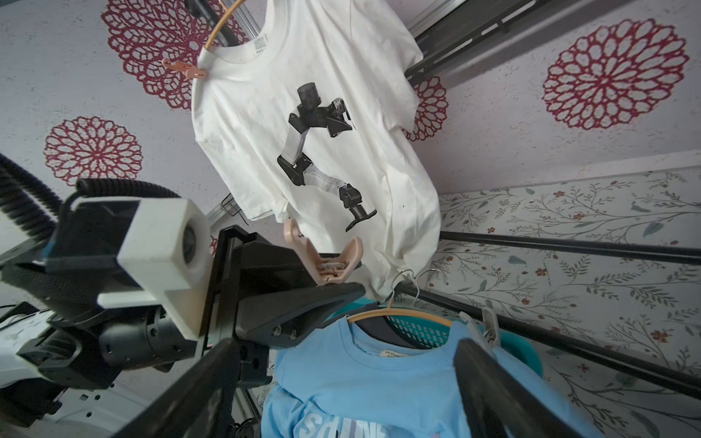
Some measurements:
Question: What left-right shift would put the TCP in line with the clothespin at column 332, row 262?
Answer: 1.1cm left

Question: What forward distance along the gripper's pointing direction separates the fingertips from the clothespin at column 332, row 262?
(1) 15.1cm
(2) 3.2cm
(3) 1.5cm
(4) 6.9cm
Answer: (4) 6.9cm

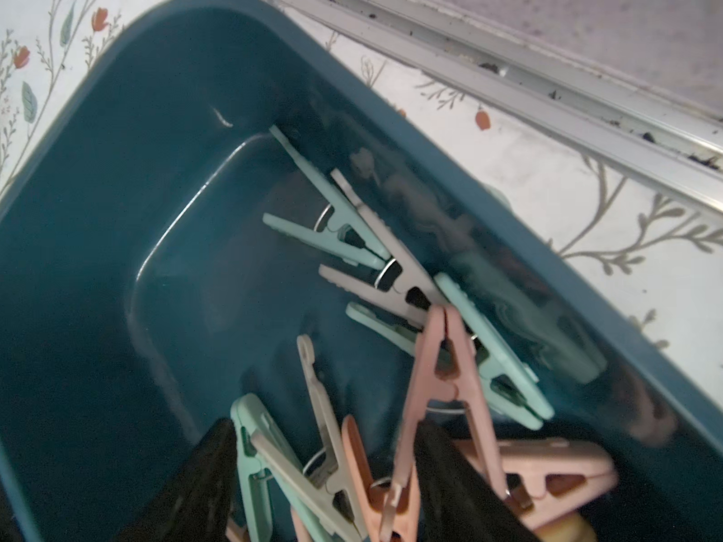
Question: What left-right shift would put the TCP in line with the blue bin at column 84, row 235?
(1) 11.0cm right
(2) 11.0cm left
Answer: (2) 11.0cm left

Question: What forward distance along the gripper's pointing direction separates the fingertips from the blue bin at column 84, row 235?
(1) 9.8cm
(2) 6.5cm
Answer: (2) 6.5cm

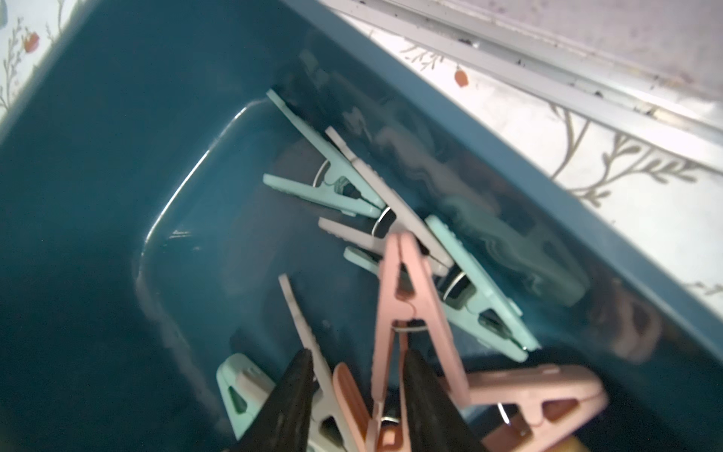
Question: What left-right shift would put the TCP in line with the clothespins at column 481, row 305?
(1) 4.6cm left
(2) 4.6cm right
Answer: (2) 4.6cm right

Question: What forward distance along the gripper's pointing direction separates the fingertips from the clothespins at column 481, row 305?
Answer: 1.0cm

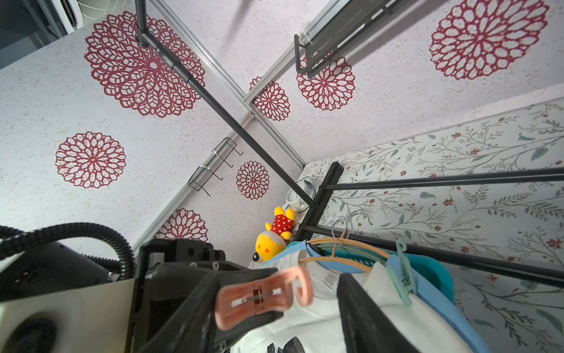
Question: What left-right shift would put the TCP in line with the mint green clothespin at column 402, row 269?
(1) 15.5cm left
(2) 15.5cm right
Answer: (2) 15.5cm right

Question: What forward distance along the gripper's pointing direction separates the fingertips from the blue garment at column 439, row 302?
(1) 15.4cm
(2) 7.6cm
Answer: (2) 7.6cm

